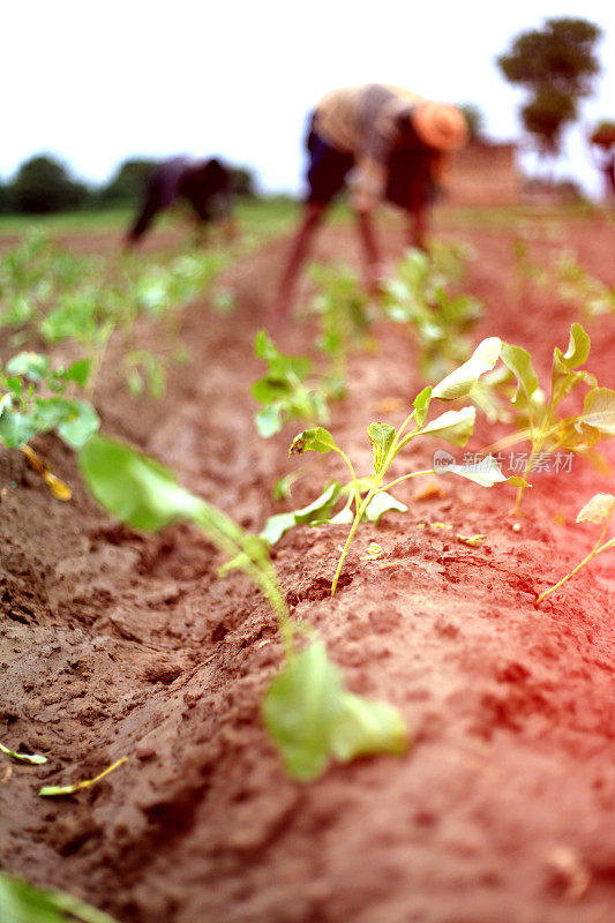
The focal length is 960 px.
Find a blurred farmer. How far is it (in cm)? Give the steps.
Pixel: (374, 165)
Edges: (275, 310), (420, 98)
Apparent size = √((420 - 275)² + (310 - 98)²) = 257 px
Real size ≈ 125.0 cm
Depth = focal length × real size / apparent size = 960 × 125.0 / 257 = 466.9 cm
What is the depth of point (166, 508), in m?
1.958
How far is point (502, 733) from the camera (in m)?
2.000
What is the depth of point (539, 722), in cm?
202.0
